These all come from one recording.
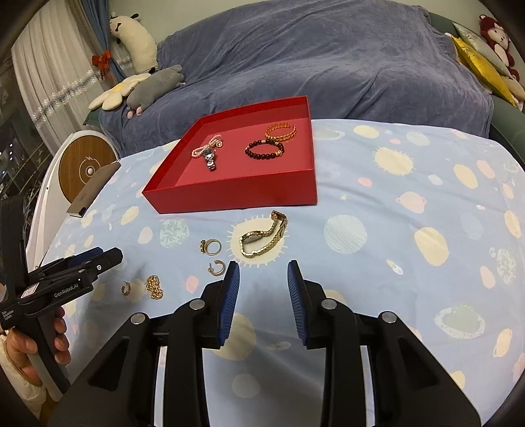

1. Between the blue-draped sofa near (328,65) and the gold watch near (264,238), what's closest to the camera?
the gold watch
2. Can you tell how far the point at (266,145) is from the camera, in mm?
~338 millimeters
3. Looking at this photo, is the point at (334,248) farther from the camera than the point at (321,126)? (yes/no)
no
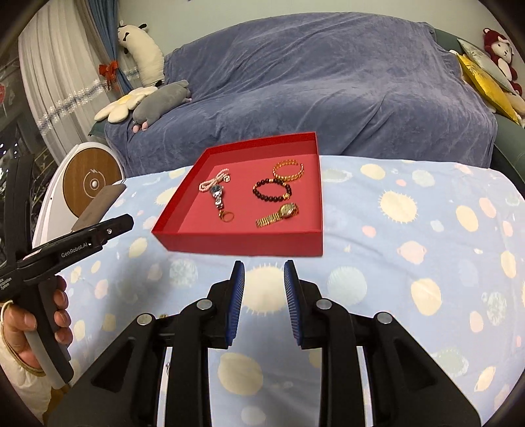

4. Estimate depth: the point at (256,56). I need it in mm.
~917 millimeters
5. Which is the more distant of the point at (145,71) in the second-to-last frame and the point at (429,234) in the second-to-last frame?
the point at (145,71) in the second-to-last frame
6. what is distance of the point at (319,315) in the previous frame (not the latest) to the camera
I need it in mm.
~73 millimeters
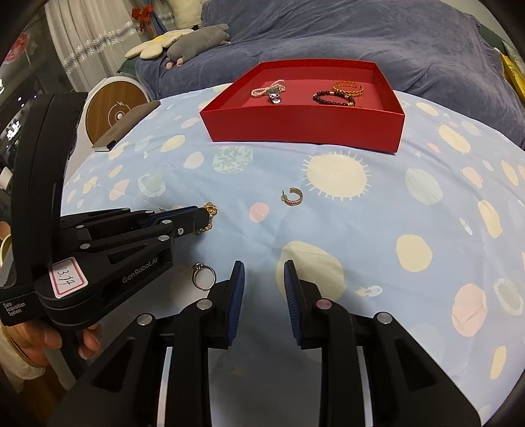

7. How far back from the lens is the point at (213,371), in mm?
~106 millimeters
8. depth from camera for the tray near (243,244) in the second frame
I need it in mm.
~242 millimeters
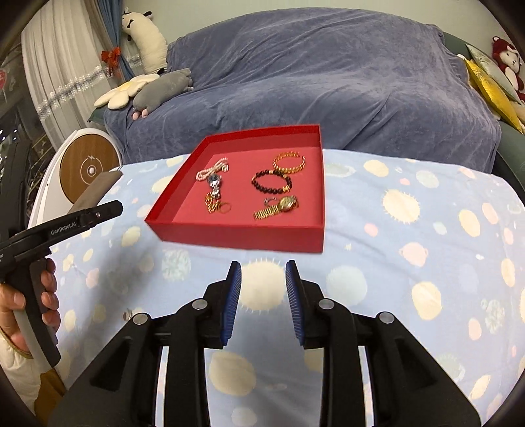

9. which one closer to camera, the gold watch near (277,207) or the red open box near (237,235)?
the red open box
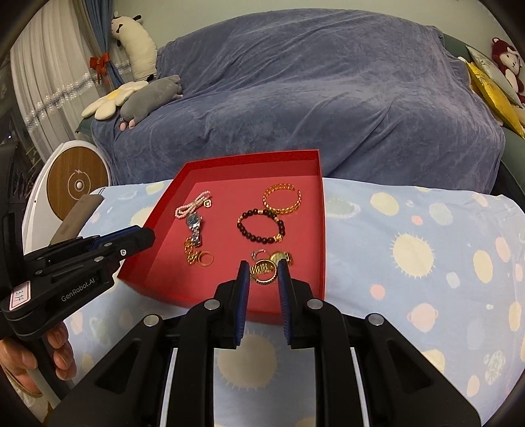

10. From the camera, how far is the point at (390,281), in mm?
~186 millimeters
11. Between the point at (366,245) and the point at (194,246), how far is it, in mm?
~232 millimeters
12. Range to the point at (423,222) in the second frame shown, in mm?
~223 millimeters
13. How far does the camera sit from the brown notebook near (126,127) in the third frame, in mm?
~411 millimeters
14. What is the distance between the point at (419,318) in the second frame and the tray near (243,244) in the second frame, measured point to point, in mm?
~228 millimeters
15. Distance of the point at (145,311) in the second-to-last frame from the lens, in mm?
~208 millimeters
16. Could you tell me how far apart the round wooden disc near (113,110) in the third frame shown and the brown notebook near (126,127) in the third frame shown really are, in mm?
~712 millimeters
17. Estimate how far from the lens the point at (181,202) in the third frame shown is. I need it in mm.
~207 millimeters
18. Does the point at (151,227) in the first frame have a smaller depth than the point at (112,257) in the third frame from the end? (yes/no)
no
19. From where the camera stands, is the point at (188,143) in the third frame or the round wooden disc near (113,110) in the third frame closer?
the point at (188,143) in the third frame
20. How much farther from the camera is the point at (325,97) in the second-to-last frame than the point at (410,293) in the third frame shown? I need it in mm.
537 millimeters
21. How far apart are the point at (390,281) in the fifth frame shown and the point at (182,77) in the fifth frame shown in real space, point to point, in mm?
~1529 millimeters
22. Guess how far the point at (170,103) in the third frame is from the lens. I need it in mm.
~445 millimeters
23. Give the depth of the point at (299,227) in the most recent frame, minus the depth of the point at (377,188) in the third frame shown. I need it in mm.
95 millimeters
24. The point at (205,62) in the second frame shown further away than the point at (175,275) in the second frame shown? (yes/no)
yes
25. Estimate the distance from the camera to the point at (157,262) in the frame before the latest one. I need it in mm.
~261 millimeters
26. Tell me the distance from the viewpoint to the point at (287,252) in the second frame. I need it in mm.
~238 millimeters
